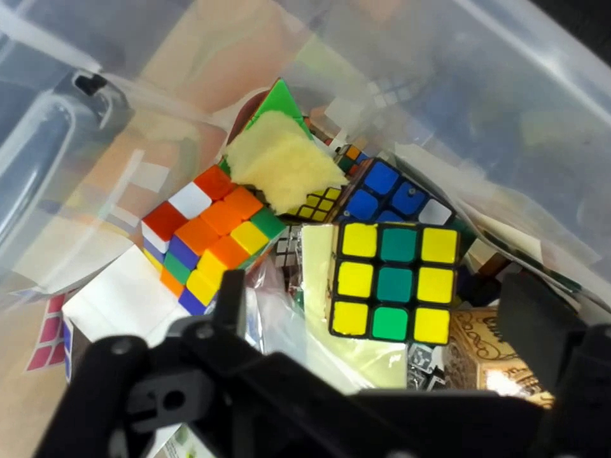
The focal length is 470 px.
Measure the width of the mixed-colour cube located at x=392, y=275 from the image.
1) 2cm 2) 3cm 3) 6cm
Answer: 3
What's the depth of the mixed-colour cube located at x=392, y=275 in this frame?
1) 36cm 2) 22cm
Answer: 2
